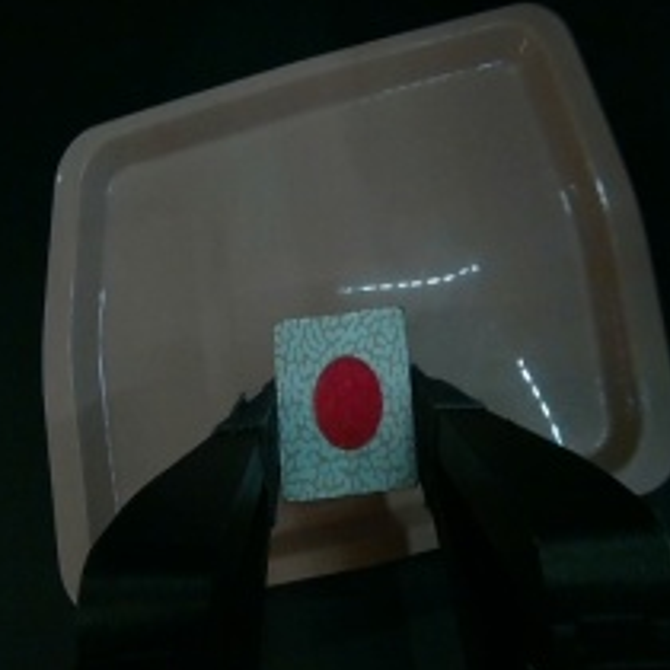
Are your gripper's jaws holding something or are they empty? They are holding a small block-shaped object between them.
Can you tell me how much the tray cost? Can't tell from the photo.
Please verify whether the lens is less than 8 cm from the pink tray at pixel 151,291. no
If you measured from the camera, how much farther would the point at 208,378 be than the point at 304,400? 7.1 cm.
Camera distance of the point at 298,626? About 16.6 cm from the camera.
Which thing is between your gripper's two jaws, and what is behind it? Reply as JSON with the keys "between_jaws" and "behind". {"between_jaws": "pale patterned block with a red oval", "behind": "tray"}
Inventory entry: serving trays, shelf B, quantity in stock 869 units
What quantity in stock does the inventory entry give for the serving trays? 869 units
